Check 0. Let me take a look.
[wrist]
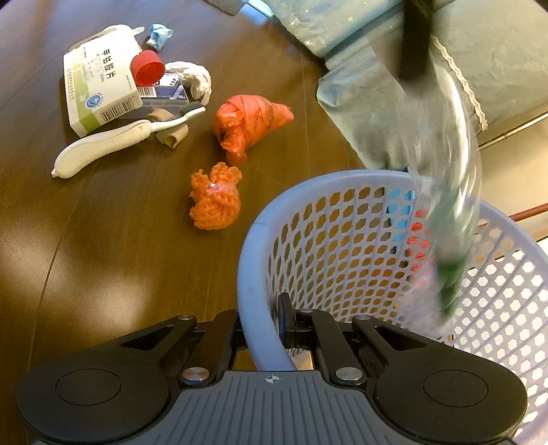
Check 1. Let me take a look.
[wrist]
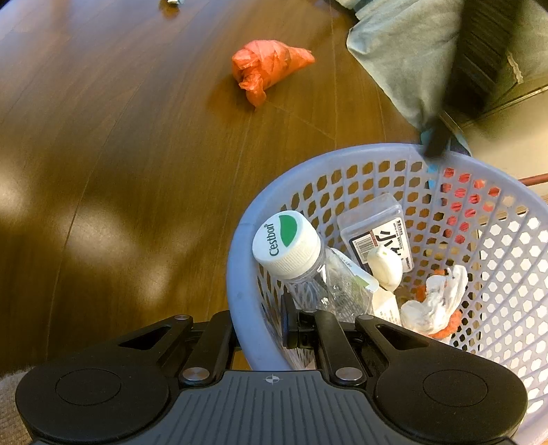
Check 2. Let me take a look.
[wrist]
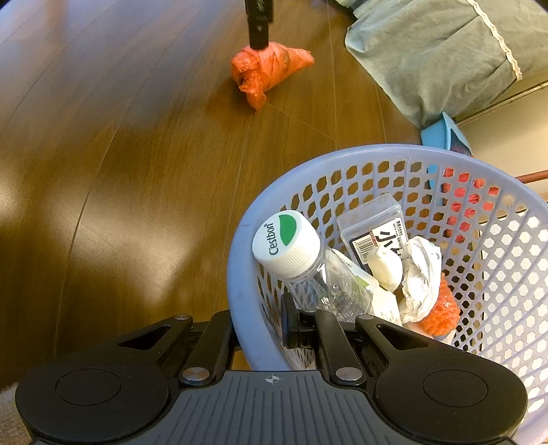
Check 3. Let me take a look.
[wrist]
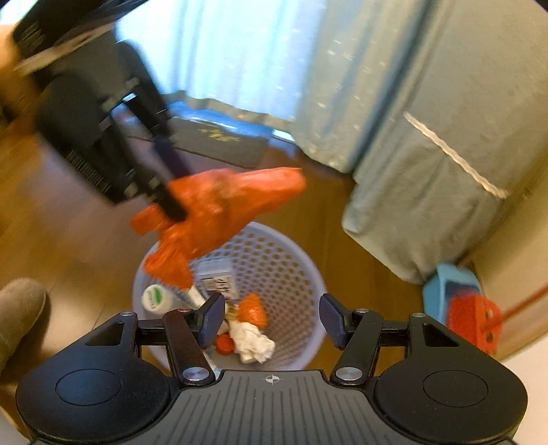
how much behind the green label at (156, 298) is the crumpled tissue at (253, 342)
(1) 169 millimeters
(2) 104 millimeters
2
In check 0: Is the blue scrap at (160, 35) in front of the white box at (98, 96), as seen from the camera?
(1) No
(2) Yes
1
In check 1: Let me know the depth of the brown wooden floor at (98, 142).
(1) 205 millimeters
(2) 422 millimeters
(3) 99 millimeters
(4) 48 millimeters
1
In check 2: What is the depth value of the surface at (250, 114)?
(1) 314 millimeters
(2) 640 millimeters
1
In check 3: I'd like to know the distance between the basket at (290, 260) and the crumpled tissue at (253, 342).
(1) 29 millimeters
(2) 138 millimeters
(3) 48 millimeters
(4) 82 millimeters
2
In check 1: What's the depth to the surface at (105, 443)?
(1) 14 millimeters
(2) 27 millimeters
2
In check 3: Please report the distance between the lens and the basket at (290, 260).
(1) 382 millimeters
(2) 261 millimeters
1
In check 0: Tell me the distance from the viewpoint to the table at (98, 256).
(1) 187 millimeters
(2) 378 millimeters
1
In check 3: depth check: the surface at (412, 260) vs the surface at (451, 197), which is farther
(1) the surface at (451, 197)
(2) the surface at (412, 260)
2
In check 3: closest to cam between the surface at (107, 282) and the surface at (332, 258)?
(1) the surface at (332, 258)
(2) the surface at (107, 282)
2
